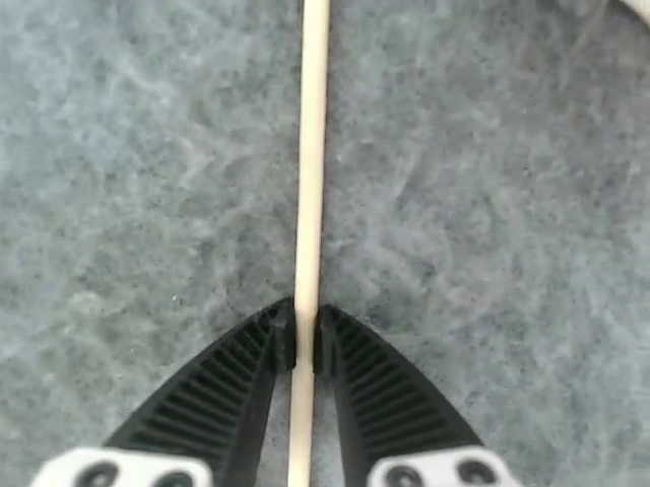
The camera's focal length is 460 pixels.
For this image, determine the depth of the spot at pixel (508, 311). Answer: Maybe 0.120 m.
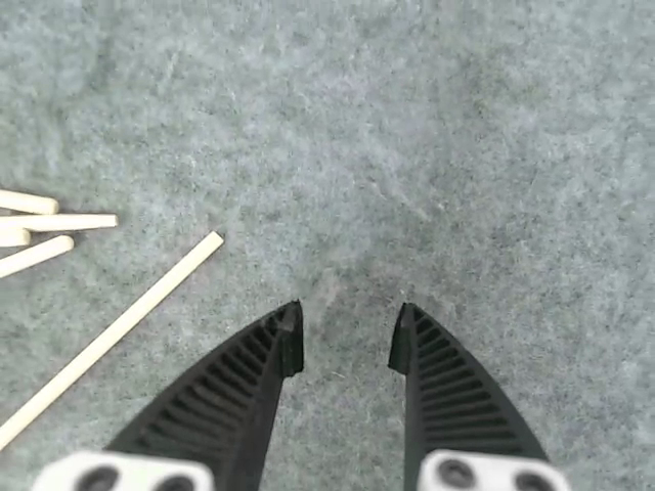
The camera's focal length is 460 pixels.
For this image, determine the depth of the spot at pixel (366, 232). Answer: Maybe 0.172 m.
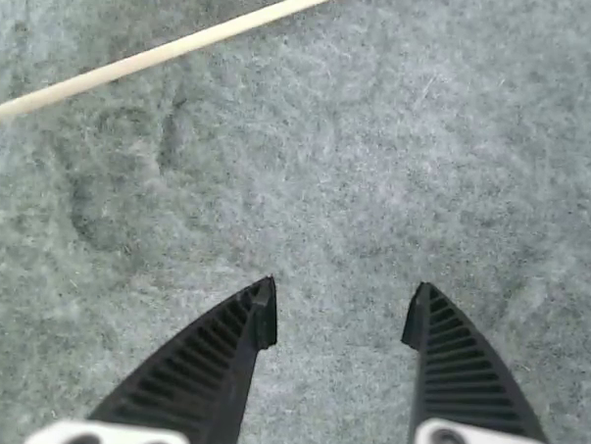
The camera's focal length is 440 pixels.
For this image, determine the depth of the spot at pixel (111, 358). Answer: Maybe 0.194 m.
